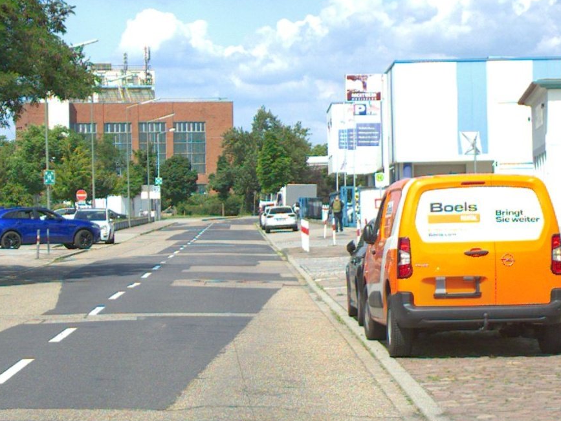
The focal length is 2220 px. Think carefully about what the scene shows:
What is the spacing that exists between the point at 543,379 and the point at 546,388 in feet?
2.11

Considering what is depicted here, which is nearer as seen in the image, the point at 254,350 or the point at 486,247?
the point at 486,247

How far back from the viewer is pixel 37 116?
171 ft

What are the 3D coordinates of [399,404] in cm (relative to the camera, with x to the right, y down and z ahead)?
(96, 155, 1790)

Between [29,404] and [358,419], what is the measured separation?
2657 millimetres

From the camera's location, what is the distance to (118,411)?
17022 millimetres

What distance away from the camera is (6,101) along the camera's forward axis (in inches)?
1802

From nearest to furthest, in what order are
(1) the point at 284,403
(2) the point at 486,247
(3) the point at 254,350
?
(1) the point at 284,403 < (2) the point at 486,247 < (3) the point at 254,350

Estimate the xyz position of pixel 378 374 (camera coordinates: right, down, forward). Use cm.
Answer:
(91, 152, 2079)

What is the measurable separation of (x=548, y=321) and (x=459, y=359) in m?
0.96

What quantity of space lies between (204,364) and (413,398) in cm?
348

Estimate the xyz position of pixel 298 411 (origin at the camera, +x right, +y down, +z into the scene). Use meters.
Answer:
(0.14, 1.55, 17.28)

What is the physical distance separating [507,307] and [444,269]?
73 centimetres

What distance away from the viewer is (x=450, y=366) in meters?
21.3

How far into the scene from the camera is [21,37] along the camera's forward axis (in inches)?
1886

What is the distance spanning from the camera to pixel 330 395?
18579 millimetres

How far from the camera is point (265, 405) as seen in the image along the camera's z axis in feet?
57.3

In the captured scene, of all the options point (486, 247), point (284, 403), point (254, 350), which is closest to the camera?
point (284, 403)

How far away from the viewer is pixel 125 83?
165 feet

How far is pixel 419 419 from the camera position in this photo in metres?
17.1

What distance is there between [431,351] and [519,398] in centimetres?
468
